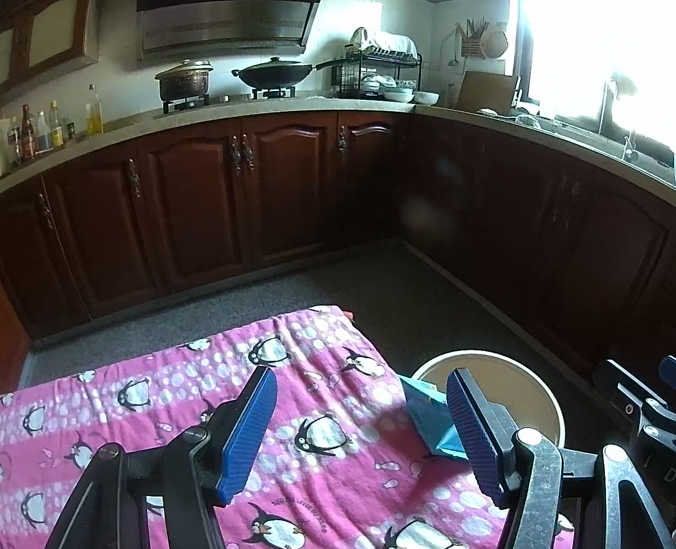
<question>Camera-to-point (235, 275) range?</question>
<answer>54.1 inches</answer>
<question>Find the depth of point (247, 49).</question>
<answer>51.8 inches</answer>
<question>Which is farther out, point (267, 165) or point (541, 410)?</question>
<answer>point (267, 165)</answer>
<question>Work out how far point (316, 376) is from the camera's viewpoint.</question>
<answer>14.3 inches</answer>
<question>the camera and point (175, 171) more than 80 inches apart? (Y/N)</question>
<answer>N</answer>
